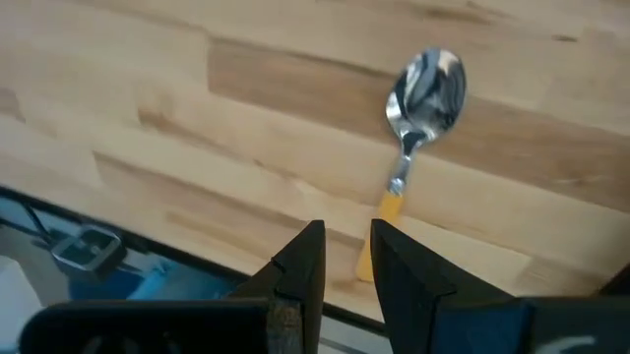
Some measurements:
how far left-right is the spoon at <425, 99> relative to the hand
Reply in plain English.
Maybe 4.8 centimeters right.

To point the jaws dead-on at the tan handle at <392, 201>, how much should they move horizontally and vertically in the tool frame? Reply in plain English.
Go 4.0 centimeters right and 4.0 centimeters down.

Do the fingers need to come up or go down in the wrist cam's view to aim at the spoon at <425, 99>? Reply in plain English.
Go up.

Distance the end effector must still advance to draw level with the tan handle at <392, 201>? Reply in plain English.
11.1 centimeters in the pointing direction.

